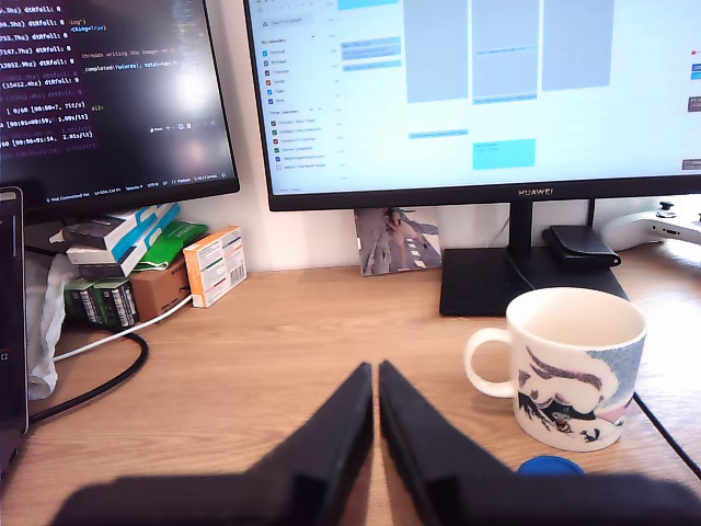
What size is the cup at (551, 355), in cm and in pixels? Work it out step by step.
True span ≈ 10.8 cm
Edges: (536, 439), (565, 287)
Span in the image = √((565 − 536)² + (439 − 287)²) = 155 px
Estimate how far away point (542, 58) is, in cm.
44.2
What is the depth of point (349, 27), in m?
0.468
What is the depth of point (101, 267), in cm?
53.0
